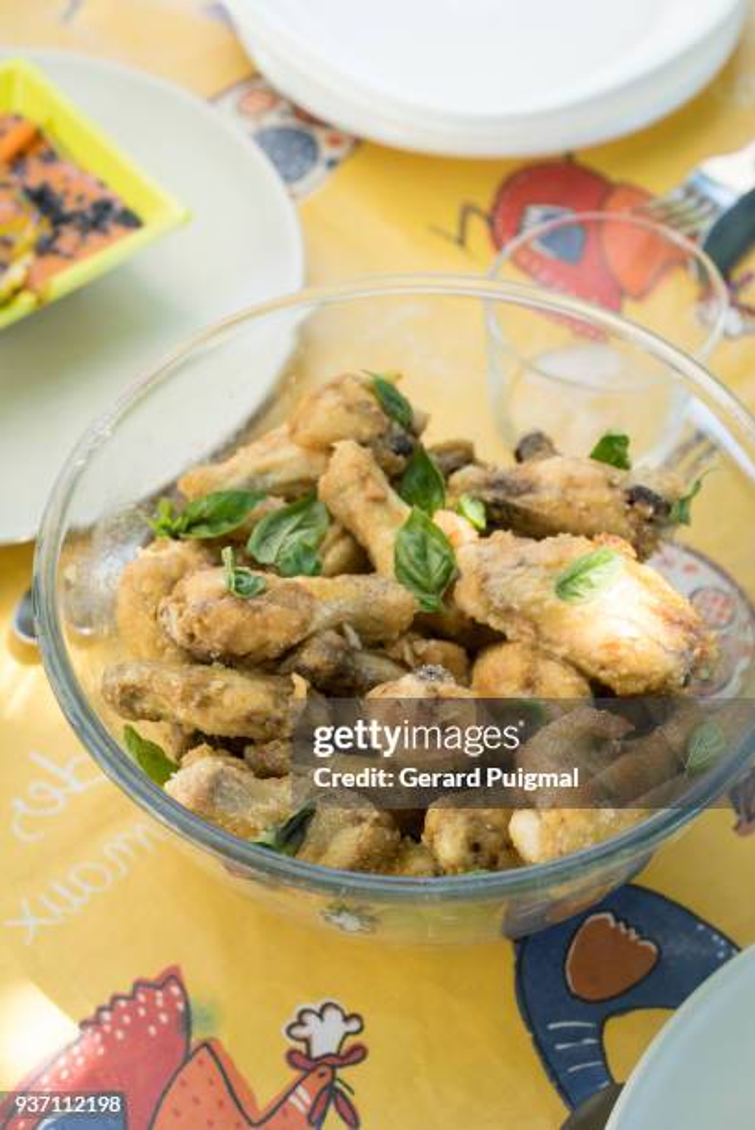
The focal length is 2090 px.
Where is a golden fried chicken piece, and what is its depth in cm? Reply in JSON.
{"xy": [591, 621], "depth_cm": 69.1}
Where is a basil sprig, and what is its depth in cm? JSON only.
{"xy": [205, 514], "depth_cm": 73.6}
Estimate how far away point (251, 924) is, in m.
0.736
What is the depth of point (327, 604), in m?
0.705
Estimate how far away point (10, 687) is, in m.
0.798
